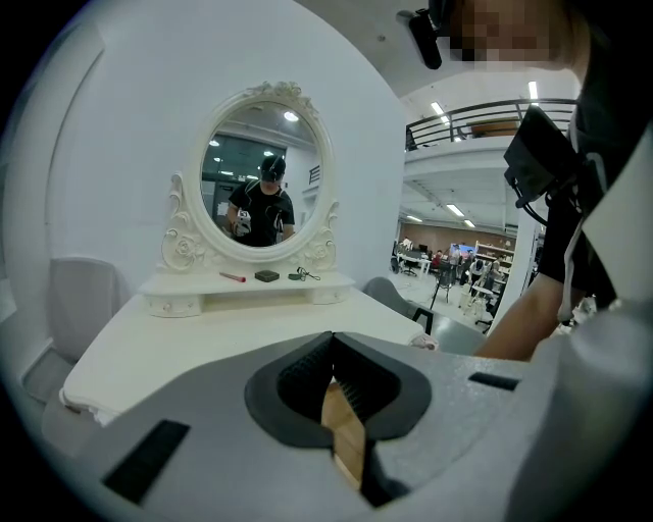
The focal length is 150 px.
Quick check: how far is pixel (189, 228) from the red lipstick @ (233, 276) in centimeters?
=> 21.5 cm.
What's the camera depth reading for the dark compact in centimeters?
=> 50.8 cm.
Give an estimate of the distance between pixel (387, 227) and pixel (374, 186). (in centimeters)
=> 27.3 cm.
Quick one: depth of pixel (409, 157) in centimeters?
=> 248.8 cm.
